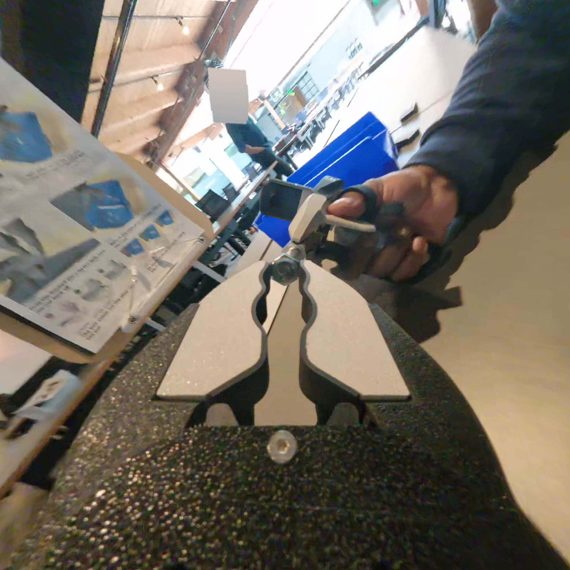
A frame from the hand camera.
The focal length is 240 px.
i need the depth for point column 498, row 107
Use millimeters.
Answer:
243 mm
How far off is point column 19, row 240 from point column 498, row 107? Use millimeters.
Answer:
581 mm
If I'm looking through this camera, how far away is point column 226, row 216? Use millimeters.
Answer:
2473 mm
